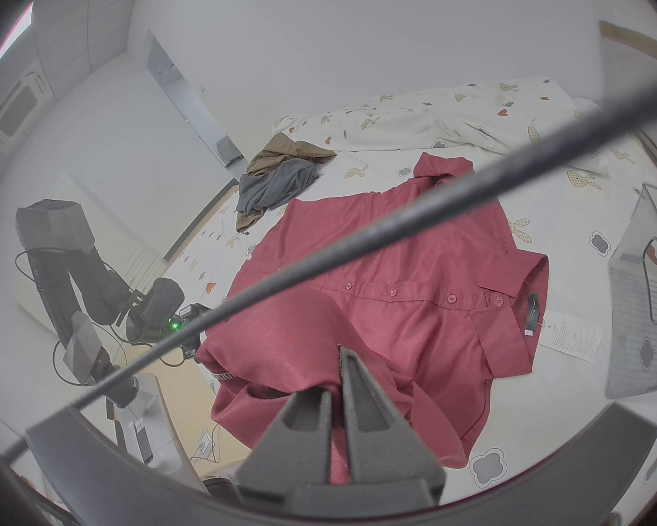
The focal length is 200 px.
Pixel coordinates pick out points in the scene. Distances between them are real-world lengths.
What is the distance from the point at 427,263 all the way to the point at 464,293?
0.245ft

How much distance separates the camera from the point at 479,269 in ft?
0.767

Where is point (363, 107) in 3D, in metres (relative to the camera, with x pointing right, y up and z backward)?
(0.168, 0.786, -0.830)

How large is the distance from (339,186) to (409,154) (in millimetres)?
241

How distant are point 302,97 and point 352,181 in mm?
1056

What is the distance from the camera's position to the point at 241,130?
1.731 meters

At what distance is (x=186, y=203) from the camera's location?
2.676 m

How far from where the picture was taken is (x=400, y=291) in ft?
0.927

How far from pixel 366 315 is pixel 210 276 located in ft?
1.960

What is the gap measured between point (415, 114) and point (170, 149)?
3.529 m

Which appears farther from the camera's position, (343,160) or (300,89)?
(300,89)

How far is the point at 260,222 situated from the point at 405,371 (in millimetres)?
655

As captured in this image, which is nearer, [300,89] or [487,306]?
[487,306]

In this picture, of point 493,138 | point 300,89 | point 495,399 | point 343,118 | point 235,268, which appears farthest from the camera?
point 300,89

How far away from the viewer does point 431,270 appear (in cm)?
27.5

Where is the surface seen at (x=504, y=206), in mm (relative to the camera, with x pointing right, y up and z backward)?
(322, 102, -277)

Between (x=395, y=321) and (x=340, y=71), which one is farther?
(x=340, y=71)

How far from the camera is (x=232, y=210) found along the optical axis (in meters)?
0.960

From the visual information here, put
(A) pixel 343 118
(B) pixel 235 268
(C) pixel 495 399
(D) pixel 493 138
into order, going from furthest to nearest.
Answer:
(A) pixel 343 118
(B) pixel 235 268
(D) pixel 493 138
(C) pixel 495 399

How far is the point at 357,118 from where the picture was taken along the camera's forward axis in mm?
724

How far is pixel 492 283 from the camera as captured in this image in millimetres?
206

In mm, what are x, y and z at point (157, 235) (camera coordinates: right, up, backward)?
(-2525, 372, -2380)

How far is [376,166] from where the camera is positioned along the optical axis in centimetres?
56.3
